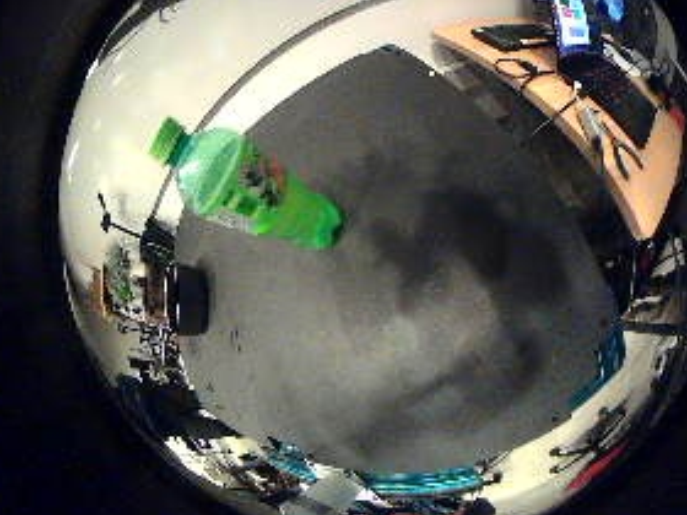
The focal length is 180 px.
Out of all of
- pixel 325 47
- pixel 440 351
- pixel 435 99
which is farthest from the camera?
pixel 325 47

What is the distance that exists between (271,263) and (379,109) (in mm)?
341

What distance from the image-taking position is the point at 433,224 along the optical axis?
196 mm

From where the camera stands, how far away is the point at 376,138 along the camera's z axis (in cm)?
25.4

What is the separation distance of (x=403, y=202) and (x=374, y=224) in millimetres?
48

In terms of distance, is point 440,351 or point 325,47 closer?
point 440,351

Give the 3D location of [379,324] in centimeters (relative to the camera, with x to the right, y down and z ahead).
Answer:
(3.8, 8.0, 21.6)

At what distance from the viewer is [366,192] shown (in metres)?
0.249

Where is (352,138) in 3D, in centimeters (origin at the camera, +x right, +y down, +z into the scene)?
(0.7, -20.6, 28.1)

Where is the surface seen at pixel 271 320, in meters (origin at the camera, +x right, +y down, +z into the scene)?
(-0.119, 0.105, 0.304)

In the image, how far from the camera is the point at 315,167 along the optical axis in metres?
0.312

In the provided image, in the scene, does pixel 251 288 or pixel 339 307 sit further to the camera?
pixel 251 288

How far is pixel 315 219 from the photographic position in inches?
7.97

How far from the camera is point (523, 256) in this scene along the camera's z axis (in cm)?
13.9

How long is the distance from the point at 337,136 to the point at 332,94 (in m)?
0.176

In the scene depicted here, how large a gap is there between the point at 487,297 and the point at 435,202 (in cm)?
12.6

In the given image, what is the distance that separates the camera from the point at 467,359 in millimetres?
161

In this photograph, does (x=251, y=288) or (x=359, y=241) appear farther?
(x=251, y=288)

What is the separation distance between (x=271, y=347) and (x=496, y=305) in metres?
0.321

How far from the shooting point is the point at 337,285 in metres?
0.251

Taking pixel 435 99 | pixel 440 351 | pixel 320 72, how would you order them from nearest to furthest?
pixel 440 351
pixel 435 99
pixel 320 72

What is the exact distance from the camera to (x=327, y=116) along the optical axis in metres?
0.331

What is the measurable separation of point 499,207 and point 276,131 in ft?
1.795
